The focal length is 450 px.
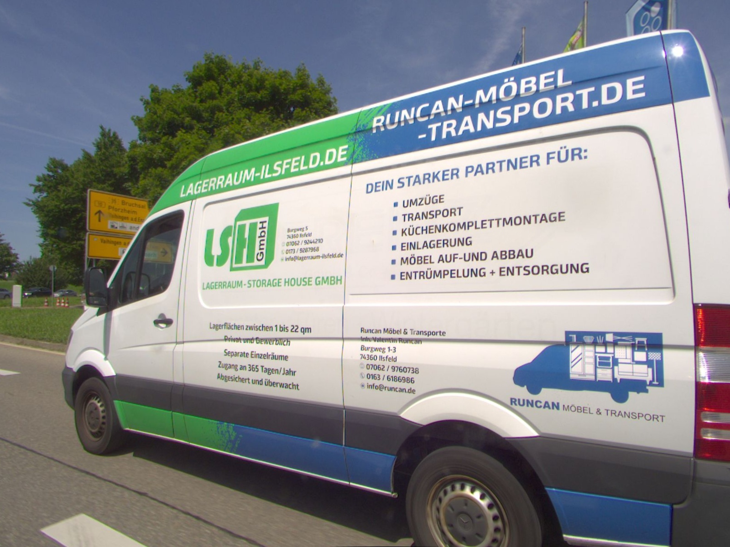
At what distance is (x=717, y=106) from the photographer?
1.77 metres

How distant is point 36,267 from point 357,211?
9059cm

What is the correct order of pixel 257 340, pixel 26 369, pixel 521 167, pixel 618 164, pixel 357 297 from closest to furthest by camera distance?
pixel 618 164 < pixel 521 167 < pixel 357 297 < pixel 257 340 < pixel 26 369

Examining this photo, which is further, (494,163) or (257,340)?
(257,340)

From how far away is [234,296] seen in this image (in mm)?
3197

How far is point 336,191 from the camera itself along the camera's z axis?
2834 millimetres

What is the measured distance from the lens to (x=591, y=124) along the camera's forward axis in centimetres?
203

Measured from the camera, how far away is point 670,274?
1768mm

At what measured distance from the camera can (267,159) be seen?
3.21 m

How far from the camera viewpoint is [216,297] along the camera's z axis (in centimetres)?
329

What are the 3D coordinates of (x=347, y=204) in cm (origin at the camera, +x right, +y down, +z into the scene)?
(-11, -40, 275)

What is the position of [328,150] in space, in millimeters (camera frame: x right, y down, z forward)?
(-237, -763, 2919)

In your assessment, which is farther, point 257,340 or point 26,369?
point 26,369

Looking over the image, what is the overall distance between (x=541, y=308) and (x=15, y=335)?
15.8 m

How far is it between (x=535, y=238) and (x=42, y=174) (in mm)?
37118

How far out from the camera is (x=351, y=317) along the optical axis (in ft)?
8.46

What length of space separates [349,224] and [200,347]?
151 cm

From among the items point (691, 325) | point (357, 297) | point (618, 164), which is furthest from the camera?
point (357, 297)

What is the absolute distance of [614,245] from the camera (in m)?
1.91

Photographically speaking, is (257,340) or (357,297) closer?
(357,297)

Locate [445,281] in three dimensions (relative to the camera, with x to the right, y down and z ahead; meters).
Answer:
(0.42, 0.04, 2.32)

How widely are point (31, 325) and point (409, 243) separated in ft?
54.6

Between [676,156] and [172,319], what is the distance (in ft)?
11.1
